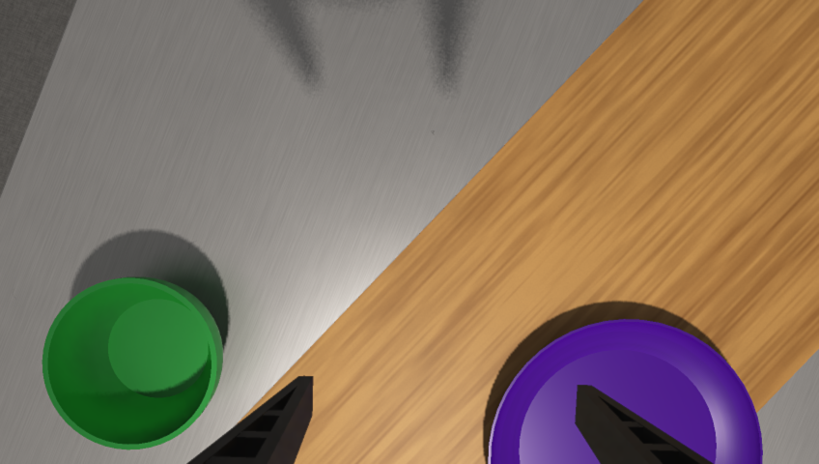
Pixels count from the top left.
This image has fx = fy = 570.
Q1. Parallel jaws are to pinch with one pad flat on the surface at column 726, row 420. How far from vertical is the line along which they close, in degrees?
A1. 24

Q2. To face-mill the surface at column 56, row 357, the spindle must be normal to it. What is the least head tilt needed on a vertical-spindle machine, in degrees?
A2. 86

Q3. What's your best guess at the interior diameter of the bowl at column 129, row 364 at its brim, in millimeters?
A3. 80

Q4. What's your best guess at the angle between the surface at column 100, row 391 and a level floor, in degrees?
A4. 58

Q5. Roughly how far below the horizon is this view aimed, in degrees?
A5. 88

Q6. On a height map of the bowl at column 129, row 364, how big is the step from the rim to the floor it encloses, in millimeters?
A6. 33

